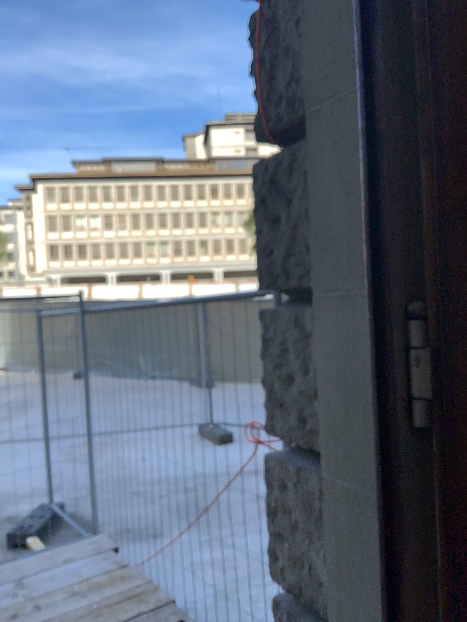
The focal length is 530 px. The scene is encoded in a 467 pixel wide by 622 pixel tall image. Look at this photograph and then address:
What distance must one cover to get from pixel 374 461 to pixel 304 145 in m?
0.90

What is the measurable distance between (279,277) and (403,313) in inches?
29.5

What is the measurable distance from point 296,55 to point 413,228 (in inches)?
31.1

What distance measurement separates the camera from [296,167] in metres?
1.53

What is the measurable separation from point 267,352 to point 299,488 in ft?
1.49

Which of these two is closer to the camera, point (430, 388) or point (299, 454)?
point (430, 388)

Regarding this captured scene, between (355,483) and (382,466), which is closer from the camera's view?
(382,466)

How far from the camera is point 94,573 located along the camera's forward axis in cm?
328

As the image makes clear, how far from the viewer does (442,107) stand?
911 millimetres

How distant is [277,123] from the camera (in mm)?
1704

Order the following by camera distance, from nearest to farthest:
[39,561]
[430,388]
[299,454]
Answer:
[430,388], [299,454], [39,561]

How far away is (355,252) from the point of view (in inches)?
52.3

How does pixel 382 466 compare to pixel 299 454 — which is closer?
pixel 382 466

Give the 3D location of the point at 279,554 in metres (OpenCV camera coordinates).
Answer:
(0.16, 0.84, 1.78)

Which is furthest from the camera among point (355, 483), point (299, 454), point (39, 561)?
point (39, 561)

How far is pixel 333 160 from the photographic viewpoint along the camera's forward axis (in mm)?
1392

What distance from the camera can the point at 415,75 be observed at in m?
0.97

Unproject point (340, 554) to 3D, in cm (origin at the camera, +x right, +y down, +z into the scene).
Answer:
(30, 69, 146)

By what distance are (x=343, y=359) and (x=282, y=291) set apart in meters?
0.40

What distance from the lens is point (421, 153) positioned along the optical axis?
38.3 inches

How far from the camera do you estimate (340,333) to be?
55.5 inches

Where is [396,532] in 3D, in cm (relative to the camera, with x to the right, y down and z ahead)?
(31, 44, 101)

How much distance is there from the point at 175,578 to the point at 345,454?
8.98 ft
